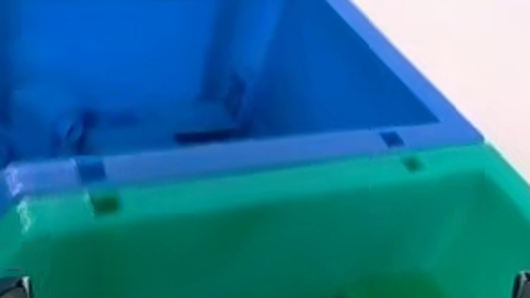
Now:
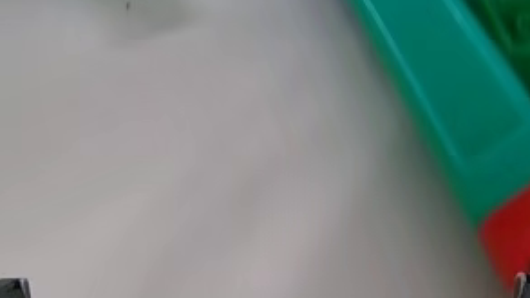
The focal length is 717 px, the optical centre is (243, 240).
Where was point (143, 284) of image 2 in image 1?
out of view
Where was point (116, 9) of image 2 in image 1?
out of view
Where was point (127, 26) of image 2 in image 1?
out of view
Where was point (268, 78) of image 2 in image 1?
out of view
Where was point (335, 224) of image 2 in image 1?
out of view
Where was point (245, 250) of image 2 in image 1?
out of view
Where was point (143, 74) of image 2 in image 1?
out of view
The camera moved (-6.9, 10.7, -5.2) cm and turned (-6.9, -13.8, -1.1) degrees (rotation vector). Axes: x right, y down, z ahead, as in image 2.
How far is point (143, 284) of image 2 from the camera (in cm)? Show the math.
In image 1: out of view, so can't triangulate
Depth ~ 20.1 cm
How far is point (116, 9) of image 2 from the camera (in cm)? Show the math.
In image 1: out of view, so can't triangulate
Depth ~ 27.2 cm
